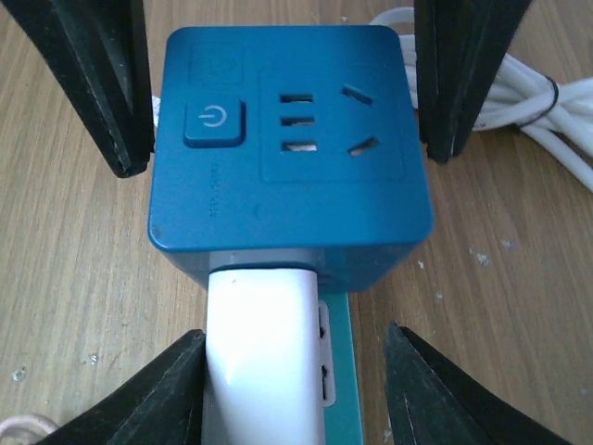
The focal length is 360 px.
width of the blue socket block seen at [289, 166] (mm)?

The blue socket block seen at [289, 166]: about 58 millimeters.

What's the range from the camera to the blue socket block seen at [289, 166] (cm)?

I'd say 7.8 centimeters.

